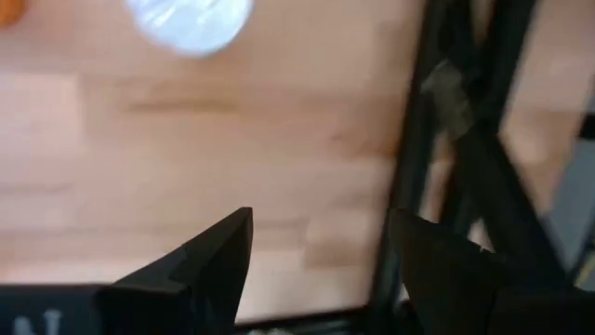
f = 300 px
Q1. Is the spot at pixel (204, 289) nearer to the point the photo was taken from than the spot at pixel (189, 167)?
A: Yes
B: No
A1. A

Q2. Please tell me whether the black frame rail at (416, 140) or the spot at pixel (197, 58) is farther from the camera.
A: the black frame rail at (416, 140)
B: the spot at pixel (197, 58)
A2. A

Q3. Please report the distance between the lens and the spot at pixel (138, 255).
A: 20.1 cm
B: 28.6 cm
C: 57.4 cm
D: 40.5 cm
A3. A

Q4. Give the depth of the spot at pixel (260, 288) relative to the camera.
A: 70.7 cm
B: 40.9 cm
C: 13.7 cm
D: 23.6 cm
A4. D

Q5. Report the depth value at the spot at pixel (484, 55).
A: 8.8 cm
B: 20.2 cm
C: 13.4 cm
D: 5.8 cm
A5. B

Q6. Judging from the image, how far is the black frame rail at (416, 140) from the spot at pixel (138, 255)?
A: 6.6 cm
B: 11.7 cm
C: 20.7 cm
A6. C

Q7. What depth does the camera see the spot at pixel (371, 87) at?
A: 44.0 cm
B: 20.6 cm
A7. B

